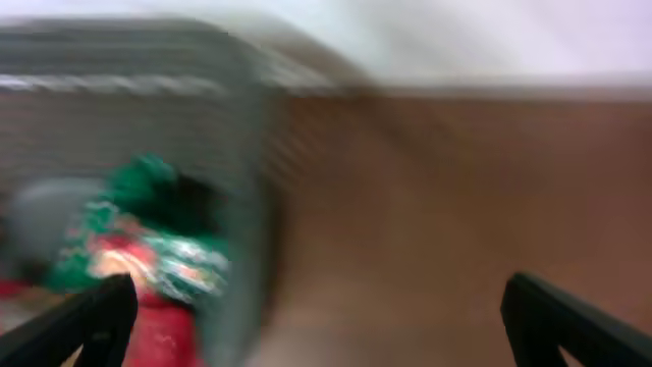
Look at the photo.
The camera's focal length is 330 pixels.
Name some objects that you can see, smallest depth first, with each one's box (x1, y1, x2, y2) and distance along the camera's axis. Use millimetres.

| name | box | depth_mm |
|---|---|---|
| green and red snack bag | [45, 155, 229, 367] | 360 |
| gray plastic bin | [0, 20, 271, 367] | 514 |

